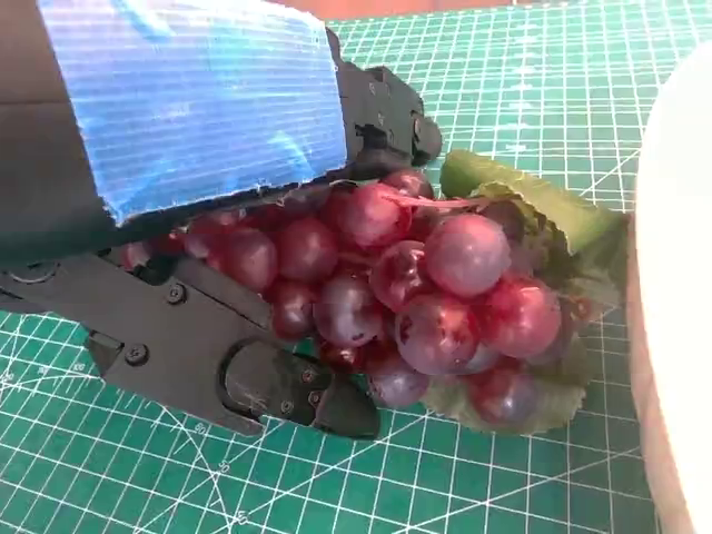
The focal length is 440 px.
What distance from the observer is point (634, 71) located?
23.2cm

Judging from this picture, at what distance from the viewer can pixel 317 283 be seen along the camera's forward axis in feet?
0.405

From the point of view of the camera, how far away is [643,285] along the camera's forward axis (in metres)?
0.083

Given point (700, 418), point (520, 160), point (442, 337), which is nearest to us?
point (700, 418)

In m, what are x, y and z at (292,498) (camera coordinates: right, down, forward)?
(-0.019, 0.071, 0.134)

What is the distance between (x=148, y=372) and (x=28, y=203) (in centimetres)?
4.0

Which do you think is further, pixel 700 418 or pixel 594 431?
pixel 594 431

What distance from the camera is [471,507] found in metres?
0.123

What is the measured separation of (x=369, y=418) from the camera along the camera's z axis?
13.1cm

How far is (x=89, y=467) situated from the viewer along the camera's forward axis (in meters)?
0.153

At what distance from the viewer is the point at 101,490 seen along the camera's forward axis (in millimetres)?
147

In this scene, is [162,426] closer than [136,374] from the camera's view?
No

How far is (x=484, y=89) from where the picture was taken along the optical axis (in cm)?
24.9

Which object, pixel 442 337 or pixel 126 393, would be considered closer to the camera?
pixel 442 337

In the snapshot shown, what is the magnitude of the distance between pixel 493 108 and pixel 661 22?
4.78 inches

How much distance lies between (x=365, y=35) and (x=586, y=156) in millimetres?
198

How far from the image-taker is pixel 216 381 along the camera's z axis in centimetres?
9.0

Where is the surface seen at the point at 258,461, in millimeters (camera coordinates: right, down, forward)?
(-31, 63, 143)

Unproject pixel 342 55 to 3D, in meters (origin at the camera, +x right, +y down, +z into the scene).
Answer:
(-0.009, -0.153, 0.310)

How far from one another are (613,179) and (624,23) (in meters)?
0.141

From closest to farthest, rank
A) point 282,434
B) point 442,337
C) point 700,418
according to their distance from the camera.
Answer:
1. point 700,418
2. point 442,337
3. point 282,434

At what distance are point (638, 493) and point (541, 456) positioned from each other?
0.98 inches
